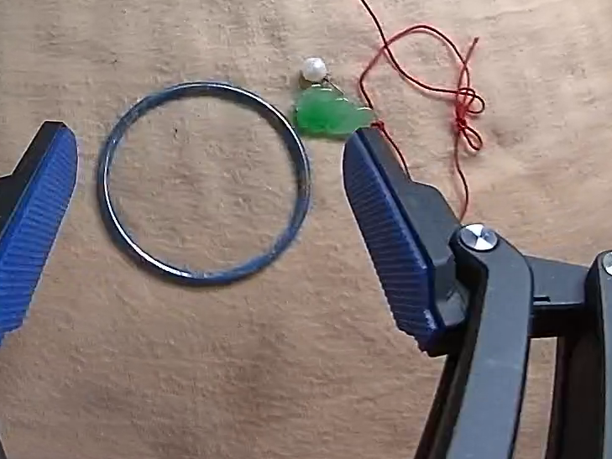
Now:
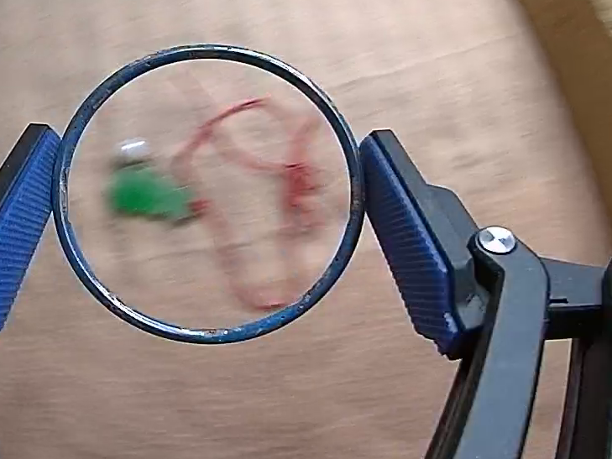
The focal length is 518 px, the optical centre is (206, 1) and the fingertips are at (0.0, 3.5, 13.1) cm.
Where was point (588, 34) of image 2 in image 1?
out of view
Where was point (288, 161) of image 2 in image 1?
[457, 85]
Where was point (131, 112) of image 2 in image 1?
[309, 31]
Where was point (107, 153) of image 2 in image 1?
[287, 72]
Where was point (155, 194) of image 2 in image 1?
[336, 114]
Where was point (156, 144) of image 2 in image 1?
[336, 64]
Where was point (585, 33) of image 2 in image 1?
out of view
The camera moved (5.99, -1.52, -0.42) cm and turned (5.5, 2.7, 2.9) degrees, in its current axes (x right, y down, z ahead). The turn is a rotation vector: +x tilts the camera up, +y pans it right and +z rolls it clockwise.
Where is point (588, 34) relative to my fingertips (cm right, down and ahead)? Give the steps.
Same point in image 1: out of view, so can't triangulate
Depth by eye ~ 19.8 cm
Right of the camera ~ 18.3 cm
Down from the camera ~ 1.6 cm
Offset = (right, down, depth) - fingertips = (18.3, 1.6, 19.8) - (0.0, 3.5, 13.1) = (18.3, -1.9, 6.7) cm
Between the fingers? no
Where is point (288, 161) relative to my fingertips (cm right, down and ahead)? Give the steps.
Same point in image 1: (457, 85)
Lens distortion: too large to triangulate
Depth by eye ~ 19.7 cm
Right of the camera ~ 3.3 cm
Down from the camera ~ 6.4 cm
Offset = (right, down, depth) - fingertips = (3.3, 6.4, 19.7) - (0.0, 3.5, 13.1) = (3.3, 2.9, 6.6) cm
Between the fingers? no
